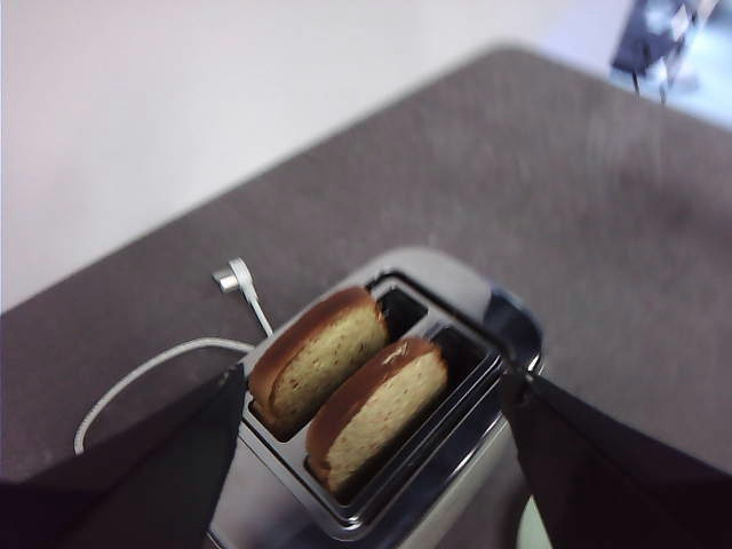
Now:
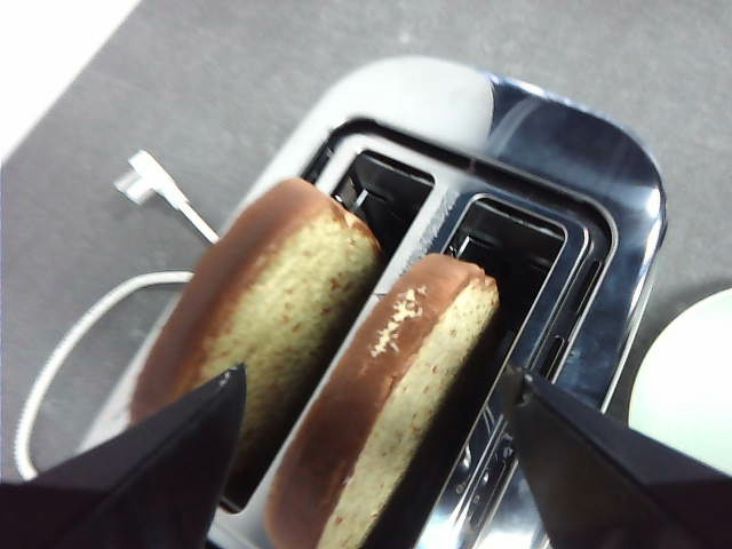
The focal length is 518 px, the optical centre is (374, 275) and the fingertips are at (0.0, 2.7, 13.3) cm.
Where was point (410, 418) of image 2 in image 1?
[387, 408]
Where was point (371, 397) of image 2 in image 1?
[376, 380]
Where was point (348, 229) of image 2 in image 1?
[378, 320]
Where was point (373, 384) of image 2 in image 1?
[378, 375]
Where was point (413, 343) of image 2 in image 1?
[400, 364]
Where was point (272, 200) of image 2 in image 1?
[350, 292]
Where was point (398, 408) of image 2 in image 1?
[384, 397]
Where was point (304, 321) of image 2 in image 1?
[341, 361]
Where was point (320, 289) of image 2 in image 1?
[355, 346]
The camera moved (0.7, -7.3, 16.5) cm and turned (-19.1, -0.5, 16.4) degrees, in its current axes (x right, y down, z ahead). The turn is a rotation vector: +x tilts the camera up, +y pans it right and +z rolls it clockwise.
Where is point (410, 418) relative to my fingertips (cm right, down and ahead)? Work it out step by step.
In image 1: (387, 408)
Lens distortion: small
Without the rotation = (387, 408) rotated by (19.1, 0.5, -16.4) degrees = (403, 225)
Shift in y = 225 - 418 = -193 px
Pixels from centre = 225 - 275 = -50 px
Depth = (focal length × move down - pixels from centre × move ahead) / shift = (518 × (-7.3) - (-50) × 16.5) / (-193) = (-3781.4 - (-825)) / (-193) = -2956.4 / (-193) = 15.3 cm
Right of the camera = (x - centre x) × depth / focal length = (410 - 374) × 15.3 / 518 = 1.1 cm
Down from the camera = (y - centre y) × depth / focal length = (418 - 275) × 15.3 / 518 = 4.2 cm
Offset = (right, down, depth) - fingertips = (1.1, 4.2, 15.3) - (0.0, 2.7, 13.3) = (1.1, 1.5, 2.0) cm
Between the fingers? no
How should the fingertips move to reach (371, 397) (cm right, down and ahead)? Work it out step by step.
In image 1: (376, 380)
Lens distortion: small
Without the rotation = (376, 380) rotated by (19.1, 0.5, -16.4) degrees = (385, 202)
Shift in y = 202 - 397 = -195 px
Pixels from centre = 202 - 275 = -73 px
Depth = (focal length × move down - pixels from centre × move ahead) / shift = (518 × (-7.3) - (-73) × 16.5) / (-195) = (-3781.4 - (-1204.5)) / (-195) = -2576.9 / (-195) = 13.2 cm
Right of the camera = (x - centre x) × depth / focal length = (371 - 374) × 13.2 / 518 = -0.1 cm
Down from the camera = (y - centre y) × depth / focal length = (397 - 275) × 13.2 / 518 = 3.1 cm
Offset = (right, down, depth) - fingertips = (-0.1, 3.1, 13.2) - (0.0, 2.7, 13.3) = (-0.1, 0.4, -0.1) cm
Between the fingers? yes
